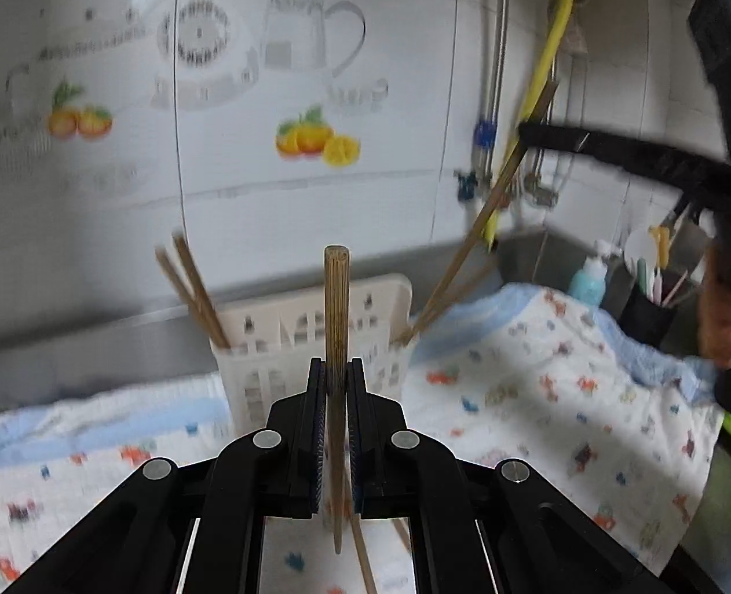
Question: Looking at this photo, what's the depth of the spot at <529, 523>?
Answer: 5.4 centimetres.

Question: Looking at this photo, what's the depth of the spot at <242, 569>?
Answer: 4.5 centimetres.

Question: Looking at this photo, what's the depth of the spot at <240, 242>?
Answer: 36.5 centimetres.

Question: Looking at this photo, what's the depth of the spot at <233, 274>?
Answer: 37.9 centimetres.

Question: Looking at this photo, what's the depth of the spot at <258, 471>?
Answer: 7.1 centimetres.

